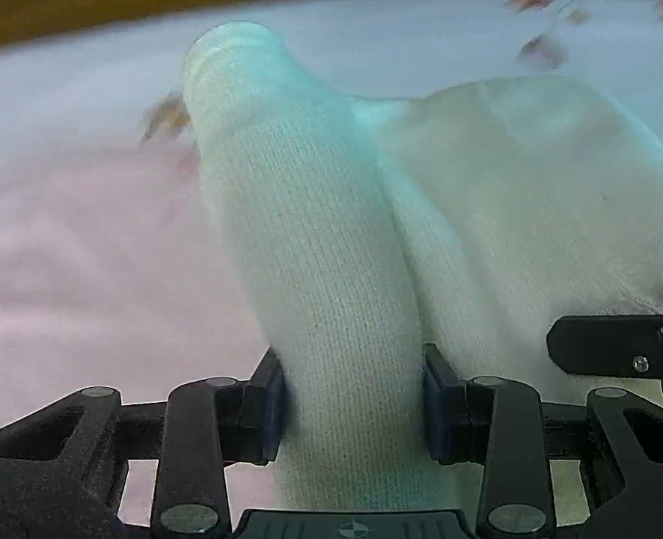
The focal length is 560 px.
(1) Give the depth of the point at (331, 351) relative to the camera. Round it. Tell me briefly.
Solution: In camera coordinates, the point at (331, 351) has a depth of 13 cm.
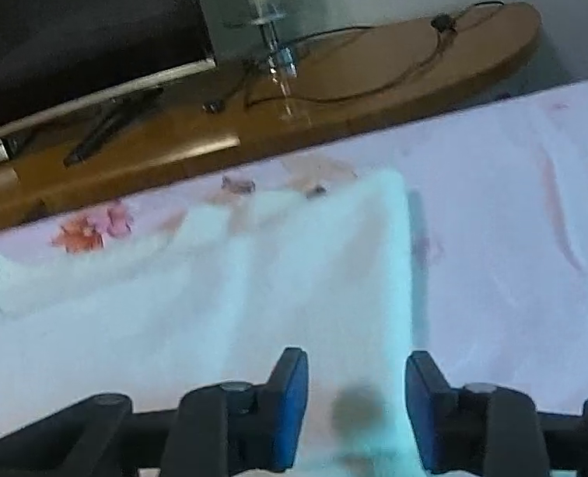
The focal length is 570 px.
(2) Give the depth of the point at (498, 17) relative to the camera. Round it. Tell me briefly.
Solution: In camera coordinates, the point at (498, 17) has a depth of 84 cm.
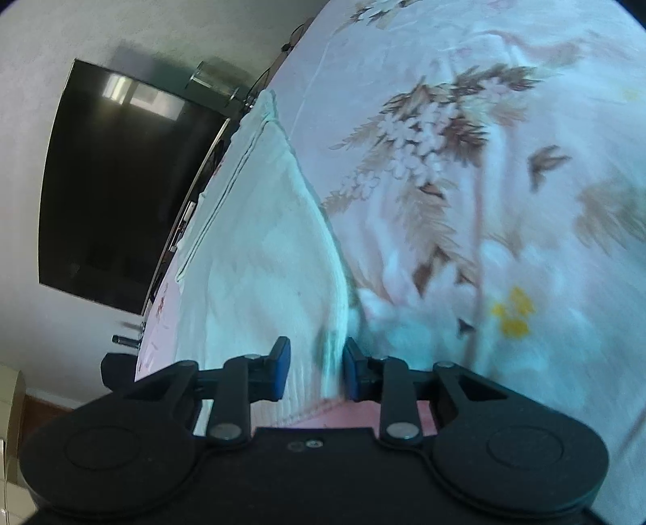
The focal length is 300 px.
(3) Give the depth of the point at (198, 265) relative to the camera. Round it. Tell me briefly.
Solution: In camera coordinates, the point at (198, 265) has a depth of 46 cm.
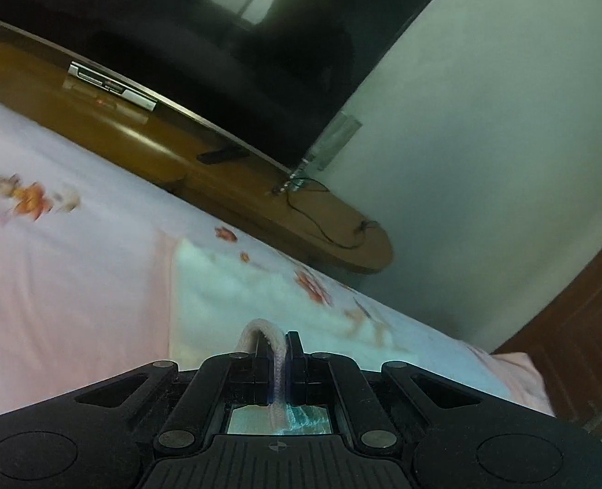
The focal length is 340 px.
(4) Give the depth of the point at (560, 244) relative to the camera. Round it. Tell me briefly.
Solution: In camera coordinates, the point at (560, 244) has a depth of 145 cm.
